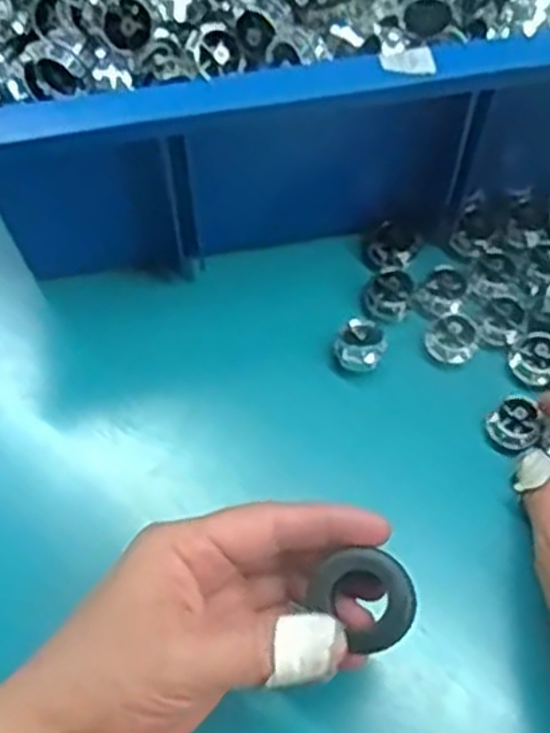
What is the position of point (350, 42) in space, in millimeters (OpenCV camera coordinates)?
(30, -125, 392)

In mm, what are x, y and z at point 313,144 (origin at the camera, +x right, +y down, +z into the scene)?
(17, -90, 407)

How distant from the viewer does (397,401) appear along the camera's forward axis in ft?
1.446

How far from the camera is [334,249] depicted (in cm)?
47.4

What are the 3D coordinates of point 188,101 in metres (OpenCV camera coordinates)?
(-0.033, -0.099, 0.379)

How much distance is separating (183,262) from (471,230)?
0.478 feet

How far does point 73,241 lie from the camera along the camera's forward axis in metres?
0.446

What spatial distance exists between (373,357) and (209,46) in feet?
0.489

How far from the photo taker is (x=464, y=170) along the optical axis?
435 millimetres

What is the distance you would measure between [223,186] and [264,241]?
0.176 feet

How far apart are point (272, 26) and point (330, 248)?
10.9 centimetres

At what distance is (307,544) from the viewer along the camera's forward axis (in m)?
0.322

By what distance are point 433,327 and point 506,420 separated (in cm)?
6.0

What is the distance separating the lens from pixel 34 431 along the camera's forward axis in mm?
431

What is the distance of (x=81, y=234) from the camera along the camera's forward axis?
0.443m

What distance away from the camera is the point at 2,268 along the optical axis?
1.588ft

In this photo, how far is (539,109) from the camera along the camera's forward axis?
0.416 meters
